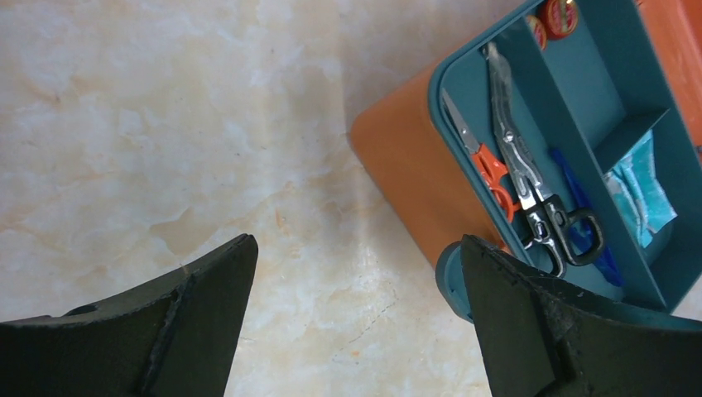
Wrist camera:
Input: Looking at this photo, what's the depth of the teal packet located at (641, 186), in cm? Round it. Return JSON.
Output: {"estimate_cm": 24}
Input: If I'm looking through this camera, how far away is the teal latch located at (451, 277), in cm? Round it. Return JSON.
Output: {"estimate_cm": 19}
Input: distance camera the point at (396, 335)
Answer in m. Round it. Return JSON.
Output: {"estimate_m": 0.30}
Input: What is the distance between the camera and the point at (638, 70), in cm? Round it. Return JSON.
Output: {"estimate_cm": 22}
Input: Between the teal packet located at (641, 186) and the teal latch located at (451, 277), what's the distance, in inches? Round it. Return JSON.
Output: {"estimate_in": 6}
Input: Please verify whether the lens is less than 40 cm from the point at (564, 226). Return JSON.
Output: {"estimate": true}
